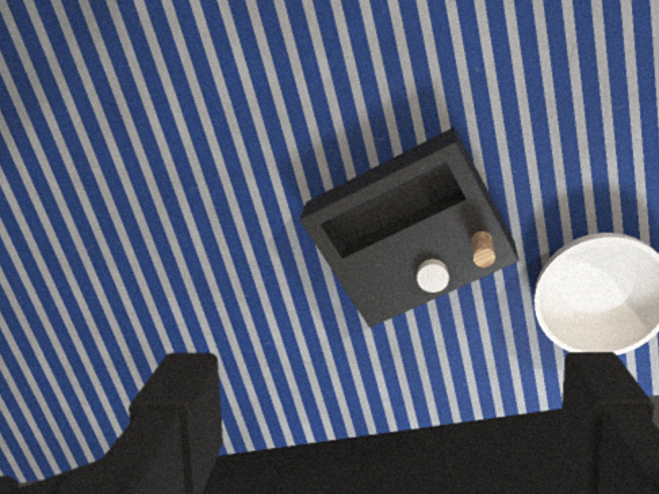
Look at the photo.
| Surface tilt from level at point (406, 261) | 0° |
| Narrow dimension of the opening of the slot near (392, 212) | 3.0 cm |
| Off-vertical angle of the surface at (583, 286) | 90° |
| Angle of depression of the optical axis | 63° |
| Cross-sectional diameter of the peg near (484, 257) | 1.4 cm |
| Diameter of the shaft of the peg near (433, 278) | 2.2 cm |
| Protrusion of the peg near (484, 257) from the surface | 2.6 cm |
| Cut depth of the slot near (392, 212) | 2.2 cm |
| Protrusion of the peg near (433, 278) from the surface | 0.8 cm |
